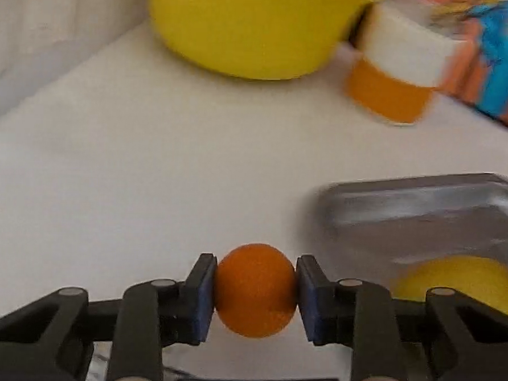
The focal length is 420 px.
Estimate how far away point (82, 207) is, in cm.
20.1
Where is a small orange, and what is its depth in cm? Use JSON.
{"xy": [254, 281], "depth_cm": 13.3}
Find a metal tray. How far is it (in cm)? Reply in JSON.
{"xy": [374, 229], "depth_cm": 24.1}
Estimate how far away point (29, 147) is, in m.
0.220
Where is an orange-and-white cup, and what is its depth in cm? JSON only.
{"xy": [396, 75], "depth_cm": 32.1}
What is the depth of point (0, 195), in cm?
18.8
